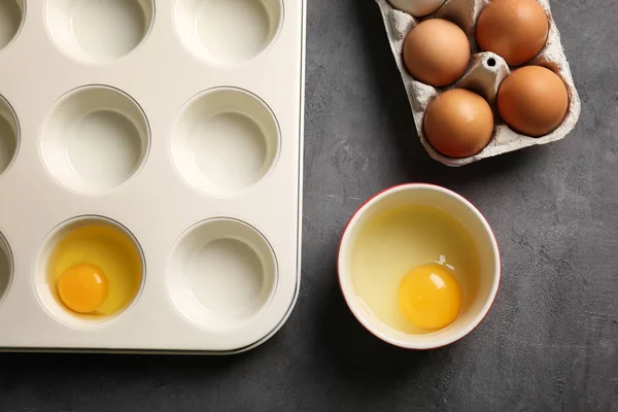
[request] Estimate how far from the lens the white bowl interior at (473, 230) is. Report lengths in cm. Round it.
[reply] Somewhere near 55 centimetres.
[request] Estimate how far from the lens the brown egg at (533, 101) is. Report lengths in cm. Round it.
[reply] Somewhere near 56 centimetres.
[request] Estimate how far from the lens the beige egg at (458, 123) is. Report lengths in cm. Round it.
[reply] Somewhere near 56 centimetres.
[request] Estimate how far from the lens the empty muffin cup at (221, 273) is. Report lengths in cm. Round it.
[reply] Somewhere near 58 centimetres.
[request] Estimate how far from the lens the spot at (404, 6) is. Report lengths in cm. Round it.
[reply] Somewhere near 59 centimetres.
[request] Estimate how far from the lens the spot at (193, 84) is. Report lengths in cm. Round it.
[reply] Somewhere near 56 centimetres.
